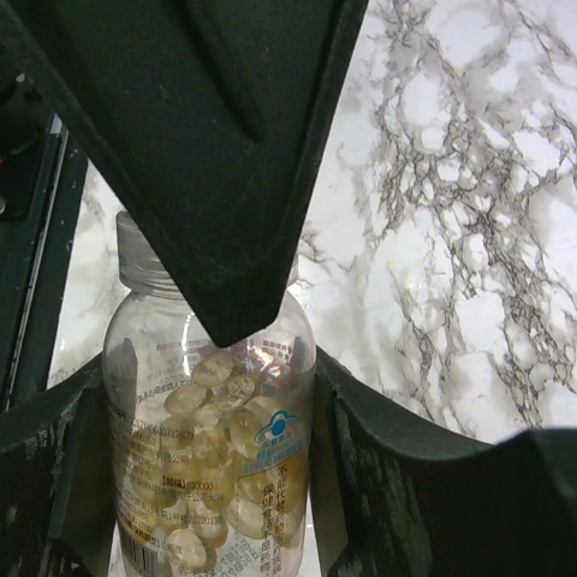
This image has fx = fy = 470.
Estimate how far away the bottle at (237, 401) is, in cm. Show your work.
Real span ≈ 4.5 cm
Endpoints: (107, 393), (312, 406)
Span in the image = √((312 − 107)² + (406 − 393)²) = 205 px
Depth = focal length × real span ÷ span in the image = 470 × 4.5 ÷ 205 = 10.3 cm
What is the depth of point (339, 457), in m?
0.091
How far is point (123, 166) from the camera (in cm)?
7.2
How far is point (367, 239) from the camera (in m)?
0.430
